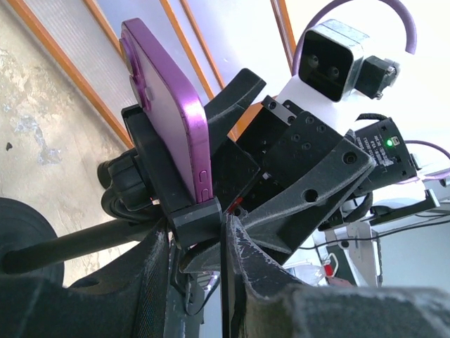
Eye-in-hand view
From the camera, how far is the purple-edged phone? 11.1cm
Sideways adjustment for the purple-edged phone? left: 1.1cm
